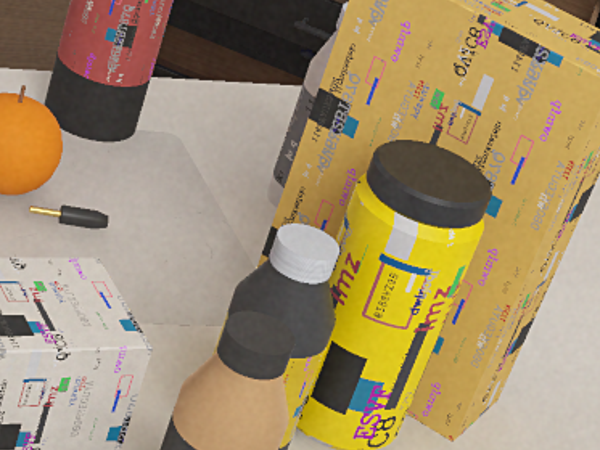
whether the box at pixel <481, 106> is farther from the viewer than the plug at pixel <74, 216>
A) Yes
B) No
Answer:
B)
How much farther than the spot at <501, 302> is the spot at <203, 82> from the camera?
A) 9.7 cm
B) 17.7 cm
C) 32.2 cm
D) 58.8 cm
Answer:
C)
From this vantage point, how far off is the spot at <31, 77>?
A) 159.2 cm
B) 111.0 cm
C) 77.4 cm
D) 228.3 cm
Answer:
B)
